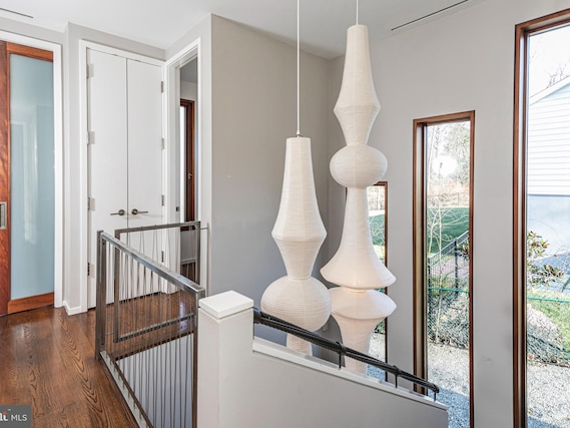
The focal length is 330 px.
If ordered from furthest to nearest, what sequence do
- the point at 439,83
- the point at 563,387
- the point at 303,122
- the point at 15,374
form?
1. the point at 303,122
2. the point at 439,83
3. the point at 563,387
4. the point at 15,374

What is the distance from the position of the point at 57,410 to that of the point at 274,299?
51.7 inches

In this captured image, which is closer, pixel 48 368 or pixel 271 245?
pixel 48 368

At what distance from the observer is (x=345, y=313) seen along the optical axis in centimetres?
242

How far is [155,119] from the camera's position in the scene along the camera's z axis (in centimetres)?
352

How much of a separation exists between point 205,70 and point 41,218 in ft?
6.99

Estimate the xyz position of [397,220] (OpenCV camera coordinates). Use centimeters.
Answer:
(112, 6, 328)

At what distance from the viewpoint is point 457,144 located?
9.54 feet

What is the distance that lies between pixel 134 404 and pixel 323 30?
10.9 feet

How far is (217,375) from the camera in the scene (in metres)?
1.02

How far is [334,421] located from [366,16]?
307 centimetres

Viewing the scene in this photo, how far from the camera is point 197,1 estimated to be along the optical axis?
2635mm

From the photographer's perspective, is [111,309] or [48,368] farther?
[111,309]

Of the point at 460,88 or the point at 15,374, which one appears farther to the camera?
the point at 460,88

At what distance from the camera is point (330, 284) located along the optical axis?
3.86 meters

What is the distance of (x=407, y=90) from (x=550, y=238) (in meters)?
1.74

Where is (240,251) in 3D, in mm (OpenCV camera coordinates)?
(-424, 356, 3147)

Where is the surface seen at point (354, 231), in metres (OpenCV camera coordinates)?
(0.50, 0.12, 2.40)

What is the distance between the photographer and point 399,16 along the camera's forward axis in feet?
9.48

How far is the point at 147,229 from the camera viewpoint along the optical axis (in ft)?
8.64

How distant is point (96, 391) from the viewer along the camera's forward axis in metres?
1.88

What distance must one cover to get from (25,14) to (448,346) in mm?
4749

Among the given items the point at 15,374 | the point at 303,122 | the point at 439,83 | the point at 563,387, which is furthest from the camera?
the point at 303,122
